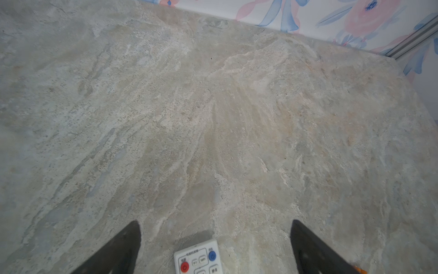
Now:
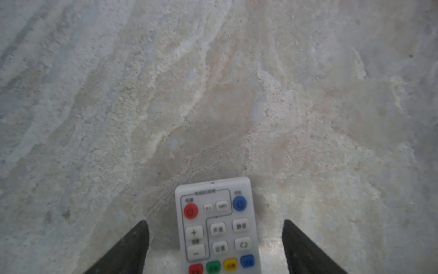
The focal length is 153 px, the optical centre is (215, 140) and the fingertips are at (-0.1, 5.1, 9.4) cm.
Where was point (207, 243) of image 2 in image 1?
out of view
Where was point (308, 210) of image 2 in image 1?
[252, 253]
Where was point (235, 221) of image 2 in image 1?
[211, 267]
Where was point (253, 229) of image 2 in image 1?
[220, 271]
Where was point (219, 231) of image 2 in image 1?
out of view
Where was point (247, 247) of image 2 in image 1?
out of view
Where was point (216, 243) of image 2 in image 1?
out of view
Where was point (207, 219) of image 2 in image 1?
[194, 270]
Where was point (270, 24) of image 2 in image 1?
[218, 150]
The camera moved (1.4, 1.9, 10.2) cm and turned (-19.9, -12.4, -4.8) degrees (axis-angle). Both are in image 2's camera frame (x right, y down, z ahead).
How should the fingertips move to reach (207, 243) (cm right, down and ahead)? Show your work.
In image 1: out of view, so can't triangulate
Estimated depth ~ 9.4 cm
Right of the camera ~ -0.5 cm
Down from the camera ~ 5.9 cm
From the fingertips = (right, down, depth) - fingertips = (-0.5, 5.9, 9.4) - (-0.1, 5.1, 9.4) = (-0.4, 0.8, 0.0) cm
Would the fingertips close on that exact spot? yes
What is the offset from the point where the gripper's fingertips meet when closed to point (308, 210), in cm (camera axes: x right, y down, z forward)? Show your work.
In image 1: (252, 253)
Lens distortion: small
With the camera's turn undone = (252, 253) rotated by (19.9, 12.4, 4.8) degrees = (273, 193)
Shift in x = 273 - 308 = -35 px
Pixels from centre = 273 - 215 = 58 px
Depth = (focal length * move right - pixels from centre * move ahead) / shift = (153 * 1.4 - 58 * 10.2) / (-35) = (214.2 - 591.6) / (-35) = -377.4 / (-35) = 10.8 cm
Right of the camera ~ 6.6 cm
Down from the camera ~ 4.6 cm
From the fingertips = (right, down, depth) - fingertips = (6.6, 4.6, 10.8) - (-0.1, 5.1, 9.4) = (6.7, -0.5, 1.4) cm
Would the fingertips close on that exact spot? no
